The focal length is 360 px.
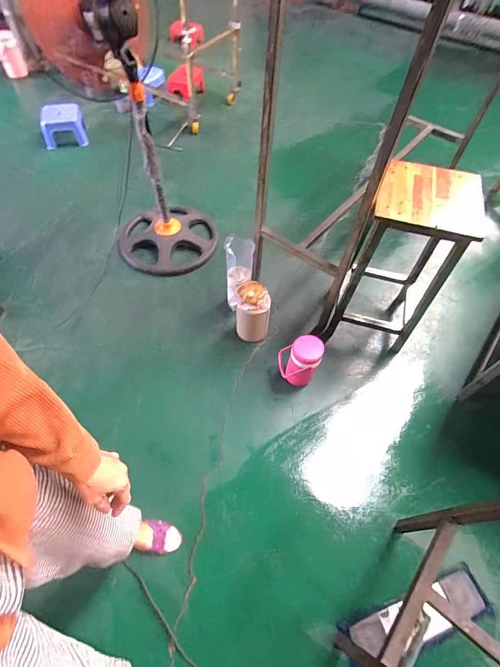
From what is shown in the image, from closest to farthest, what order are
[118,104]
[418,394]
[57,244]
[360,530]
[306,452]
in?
[360,530] < [306,452] < [418,394] < [57,244] < [118,104]

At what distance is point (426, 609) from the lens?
3.318ft

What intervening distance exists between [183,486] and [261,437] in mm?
317

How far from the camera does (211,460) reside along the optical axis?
124.8cm

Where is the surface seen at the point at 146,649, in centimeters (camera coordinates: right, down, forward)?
(-28.9, 88.1, 97.0)

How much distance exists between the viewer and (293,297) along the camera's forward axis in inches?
66.86

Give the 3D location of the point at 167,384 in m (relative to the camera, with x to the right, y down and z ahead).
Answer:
(-0.329, 0.204, 1.400)

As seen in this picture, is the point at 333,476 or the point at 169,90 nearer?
the point at 333,476

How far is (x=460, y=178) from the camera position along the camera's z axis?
1.150 meters

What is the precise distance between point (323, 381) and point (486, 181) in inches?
66.81

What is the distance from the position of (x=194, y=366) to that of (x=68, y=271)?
890 millimetres

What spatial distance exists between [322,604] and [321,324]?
965mm

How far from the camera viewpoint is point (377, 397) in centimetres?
141.9

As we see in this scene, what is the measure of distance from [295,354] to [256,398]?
23.6cm

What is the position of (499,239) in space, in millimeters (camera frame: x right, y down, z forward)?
(1278, -482, 1893)

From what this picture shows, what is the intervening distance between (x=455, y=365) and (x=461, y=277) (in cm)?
46.9

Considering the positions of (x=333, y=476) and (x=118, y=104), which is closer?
(x=333, y=476)

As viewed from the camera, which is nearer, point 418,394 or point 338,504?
point 338,504

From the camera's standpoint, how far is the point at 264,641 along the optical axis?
0.993 meters

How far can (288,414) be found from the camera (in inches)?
52.63

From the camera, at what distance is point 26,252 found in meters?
1.829

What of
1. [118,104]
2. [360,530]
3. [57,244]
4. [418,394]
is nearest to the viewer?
[360,530]

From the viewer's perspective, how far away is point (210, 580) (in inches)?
41.87
